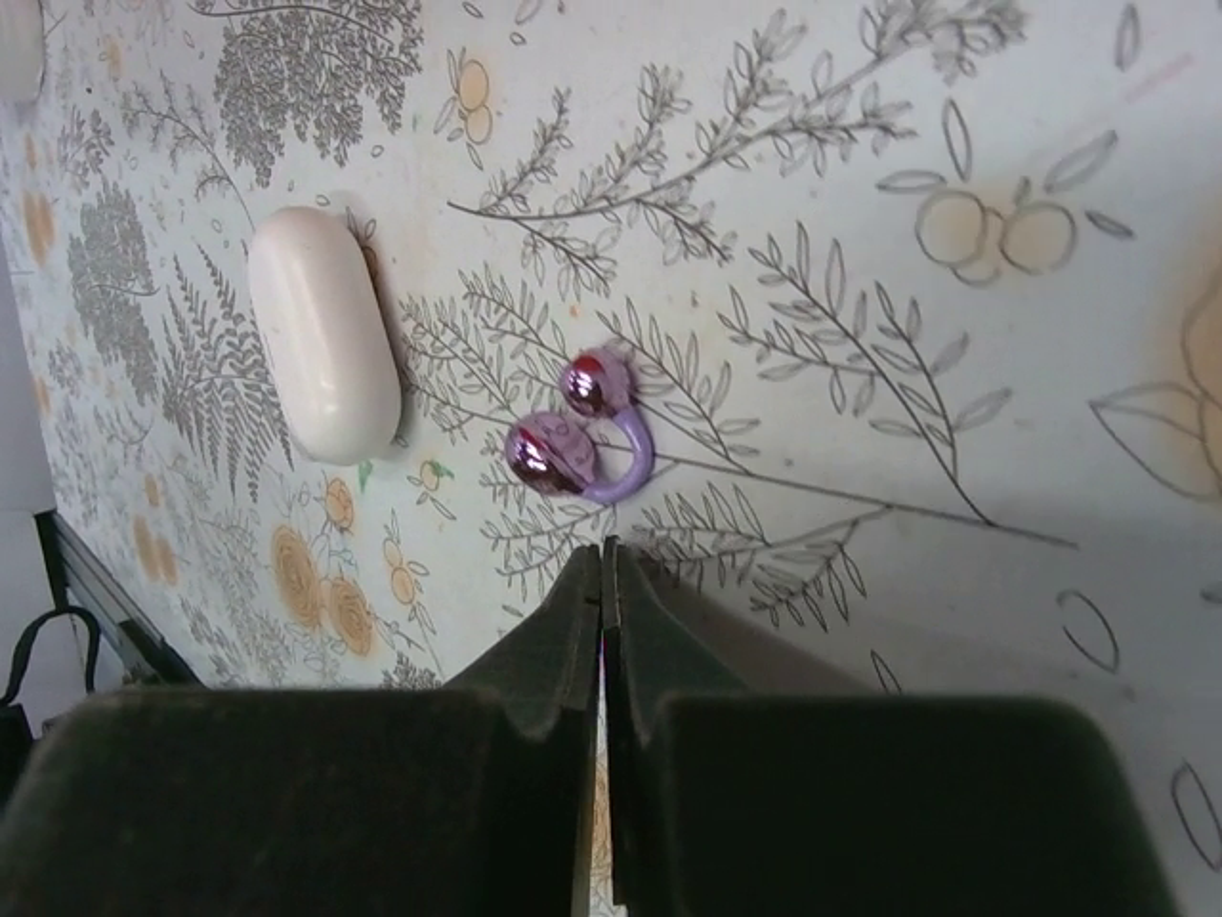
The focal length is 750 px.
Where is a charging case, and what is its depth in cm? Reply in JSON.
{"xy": [312, 287], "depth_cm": 18.2}
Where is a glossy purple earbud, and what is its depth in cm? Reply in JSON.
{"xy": [548, 449], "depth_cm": 14.0}
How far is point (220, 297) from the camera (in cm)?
27.5
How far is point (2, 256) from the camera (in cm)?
56.2
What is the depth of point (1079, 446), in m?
0.09
